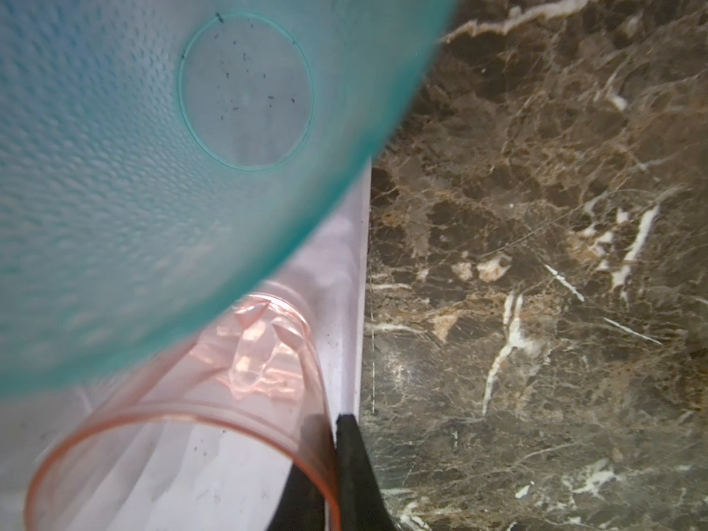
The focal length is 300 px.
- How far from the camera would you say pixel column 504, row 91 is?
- 13.0 cm.
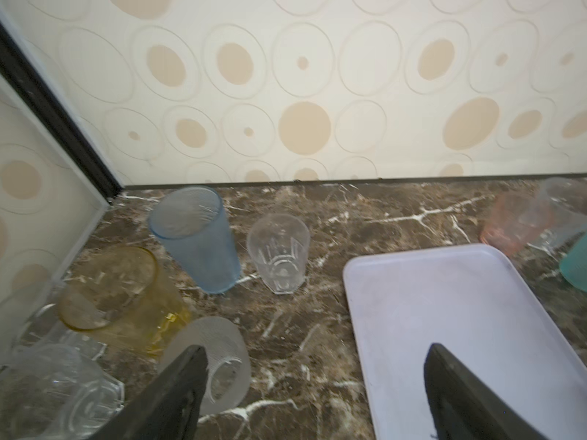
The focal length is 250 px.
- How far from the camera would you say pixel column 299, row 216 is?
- 47.6 cm.
